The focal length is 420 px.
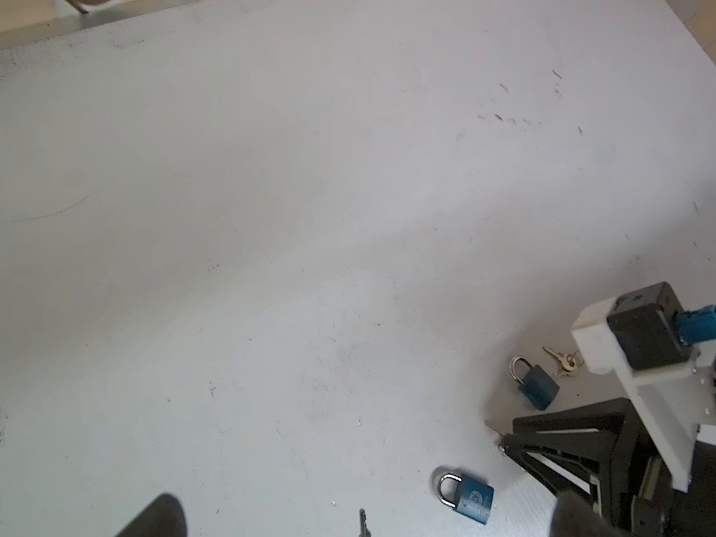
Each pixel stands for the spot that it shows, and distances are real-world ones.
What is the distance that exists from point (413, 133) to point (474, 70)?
0.107m

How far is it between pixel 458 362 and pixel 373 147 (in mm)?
193

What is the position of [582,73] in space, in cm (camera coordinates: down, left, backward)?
(-20.1, -25.0, -46.2)

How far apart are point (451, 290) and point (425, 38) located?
25.5 centimetres

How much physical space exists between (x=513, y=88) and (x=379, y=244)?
9.02 inches

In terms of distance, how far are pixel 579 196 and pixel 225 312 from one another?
343 millimetres

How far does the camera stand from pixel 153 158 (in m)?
0.345

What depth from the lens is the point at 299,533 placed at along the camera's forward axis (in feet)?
0.907

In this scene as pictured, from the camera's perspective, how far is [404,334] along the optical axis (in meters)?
0.333

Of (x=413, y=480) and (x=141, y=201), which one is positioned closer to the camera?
(x=413, y=480)

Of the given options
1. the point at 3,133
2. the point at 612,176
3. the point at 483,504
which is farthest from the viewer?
the point at 612,176

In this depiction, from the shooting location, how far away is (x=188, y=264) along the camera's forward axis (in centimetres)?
32.3

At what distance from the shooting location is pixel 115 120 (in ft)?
1.151

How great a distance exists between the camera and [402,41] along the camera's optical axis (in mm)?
431

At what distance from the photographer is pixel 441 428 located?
314 millimetres

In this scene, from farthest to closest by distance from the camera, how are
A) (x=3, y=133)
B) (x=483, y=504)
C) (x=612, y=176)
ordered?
1. (x=612, y=176)
2. (x=3, y=133)
3. (x=483, y=504)

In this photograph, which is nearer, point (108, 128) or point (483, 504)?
point (483, 504)

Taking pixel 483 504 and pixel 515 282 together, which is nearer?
pixel 483 504

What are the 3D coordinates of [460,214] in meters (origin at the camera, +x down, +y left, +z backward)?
(-0.044, -0.093, -0.377)

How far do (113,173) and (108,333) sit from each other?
12.0cm

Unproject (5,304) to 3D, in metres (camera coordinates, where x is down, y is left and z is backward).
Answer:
(0.023, 0.241, -0.293)

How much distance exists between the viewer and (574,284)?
37.3 centimetres

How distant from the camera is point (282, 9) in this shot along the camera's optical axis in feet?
1.369
